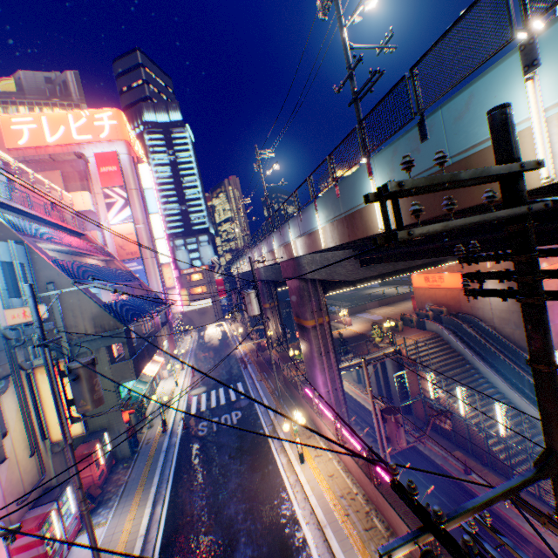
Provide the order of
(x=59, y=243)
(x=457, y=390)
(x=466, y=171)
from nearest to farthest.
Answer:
1. (x=466, y=171)
2. (x=457, y=390)
3. (x=59, y=243)

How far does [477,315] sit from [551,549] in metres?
27.2

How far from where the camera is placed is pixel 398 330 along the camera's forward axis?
2742cm

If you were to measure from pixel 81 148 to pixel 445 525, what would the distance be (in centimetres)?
4503

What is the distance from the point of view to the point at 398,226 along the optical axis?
2484 millimetres

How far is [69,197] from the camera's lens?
31.7 metres

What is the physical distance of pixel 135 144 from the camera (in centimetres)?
4091

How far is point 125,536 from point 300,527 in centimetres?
681

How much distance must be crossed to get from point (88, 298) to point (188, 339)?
3356 cm

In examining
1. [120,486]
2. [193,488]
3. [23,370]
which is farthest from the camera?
[120,486]

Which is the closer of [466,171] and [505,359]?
[466,171]

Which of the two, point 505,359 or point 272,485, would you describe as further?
point 505,359

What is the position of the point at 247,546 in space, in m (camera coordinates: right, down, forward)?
(-1.09, 9.12, 9.52)

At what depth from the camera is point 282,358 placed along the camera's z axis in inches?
1057

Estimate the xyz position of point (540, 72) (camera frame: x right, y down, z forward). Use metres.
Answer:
(4.49, -3.54, 4.79)

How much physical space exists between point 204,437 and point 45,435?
7.86 meters

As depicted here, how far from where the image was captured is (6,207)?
19188mm

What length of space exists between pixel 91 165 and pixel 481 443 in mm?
46991

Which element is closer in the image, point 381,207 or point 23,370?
point 381,207

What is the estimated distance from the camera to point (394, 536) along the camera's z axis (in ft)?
28.1

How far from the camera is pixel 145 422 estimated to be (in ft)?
65.7

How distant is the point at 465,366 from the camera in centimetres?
2180

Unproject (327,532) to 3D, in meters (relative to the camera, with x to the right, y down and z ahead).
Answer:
(1.59, 8.35, 9.20)
